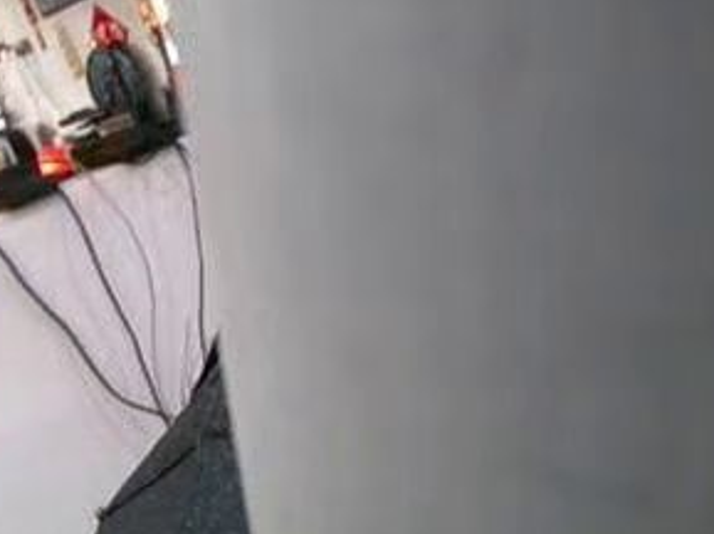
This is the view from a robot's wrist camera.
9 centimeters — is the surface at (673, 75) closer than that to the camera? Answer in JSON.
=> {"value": true}
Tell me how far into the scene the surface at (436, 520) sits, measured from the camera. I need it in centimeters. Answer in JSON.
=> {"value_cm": 6}
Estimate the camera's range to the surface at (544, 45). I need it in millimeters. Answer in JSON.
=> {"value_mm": 43}
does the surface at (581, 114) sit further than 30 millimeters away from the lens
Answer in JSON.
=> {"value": true}
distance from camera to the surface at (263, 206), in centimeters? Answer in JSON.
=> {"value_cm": 6}
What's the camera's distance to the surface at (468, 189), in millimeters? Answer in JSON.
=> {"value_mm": 48}
